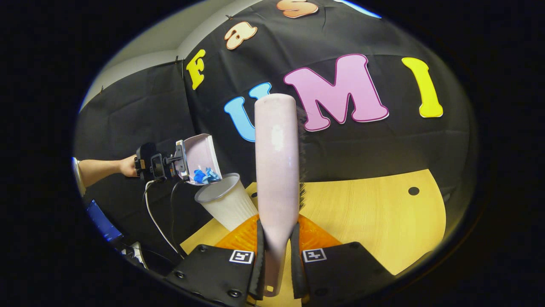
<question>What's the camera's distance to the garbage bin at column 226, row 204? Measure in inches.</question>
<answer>16.8 in</answer>
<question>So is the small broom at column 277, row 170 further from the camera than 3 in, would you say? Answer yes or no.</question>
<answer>yes</answer>
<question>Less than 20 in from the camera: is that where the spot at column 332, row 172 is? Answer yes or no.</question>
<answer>no</answer>
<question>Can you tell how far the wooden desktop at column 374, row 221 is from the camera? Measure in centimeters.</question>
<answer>29.6 cm</answer>
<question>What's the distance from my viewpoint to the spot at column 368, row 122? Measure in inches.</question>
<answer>16.6 in</answer>
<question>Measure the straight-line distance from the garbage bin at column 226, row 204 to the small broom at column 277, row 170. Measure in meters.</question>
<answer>0.405 m</answer>
